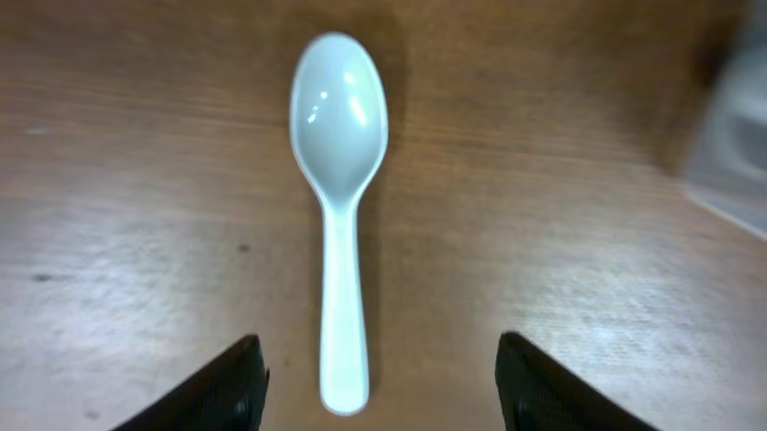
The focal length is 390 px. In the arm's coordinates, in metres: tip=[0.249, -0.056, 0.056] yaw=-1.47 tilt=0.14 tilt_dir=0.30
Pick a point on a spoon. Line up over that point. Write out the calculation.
Spoon: pixel (339, 117)
Spot straight below the gripper: (387, 248)
Gap right in the image ≈ -0.017 m
Gap up in the image ≈ 0.052 m
Image right, in the arm's axes = (cos(yaw), sin(yaw)) = (cos(-1.47), sin(-1.47)) = (0.101, -0.995)
Image up, in the arm's axes = (-sin(yaw), cos(yaw)) = (0.995, 0.101)
Move = gap right × image right + gap up × image up = -0.017 × (0.101, -0.995) + 0.052 × (0.995, 0.101) = (0.050, 0.022) m
Target = tip + move = (0.249, -0.056) + (0.050, 0.022) = (0.299, -0.034) m
Distance to move = √(0.050² + 0.022²) = 0.055 m
Lined up before the move (within 0.02 m)? 0.055 ≥ 0.02, so no
